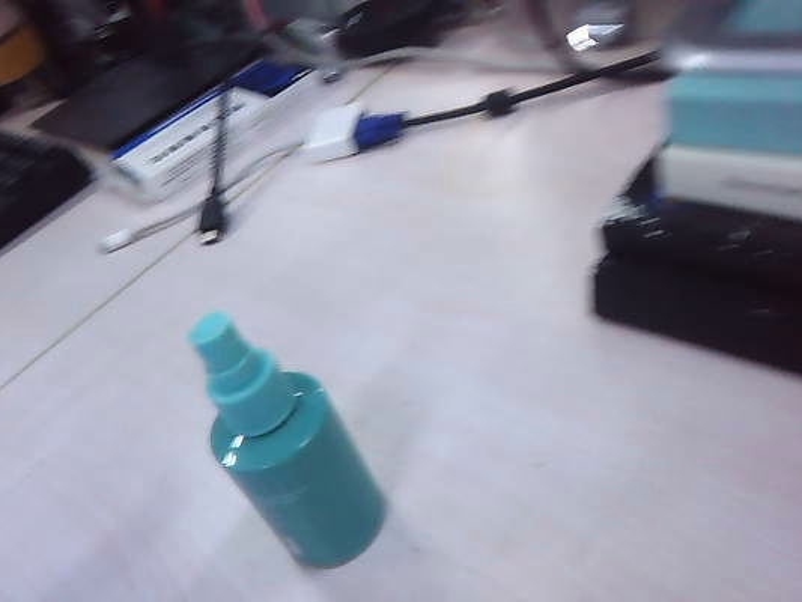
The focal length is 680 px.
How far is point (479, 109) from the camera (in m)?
0.503
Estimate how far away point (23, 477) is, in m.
0.387
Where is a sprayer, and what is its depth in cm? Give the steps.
Location: (288, 468)
Edge pixels: (231, 476), (328, 398)
Apparent size = √((328 − 231)² + (476 − 398)²) = 124 px
Actual size ≈ 4.4 cm
Depth = focal length × actual size / apparent size = 680 × 4.4 / 124 = 24.1 cm
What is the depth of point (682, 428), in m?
0.274
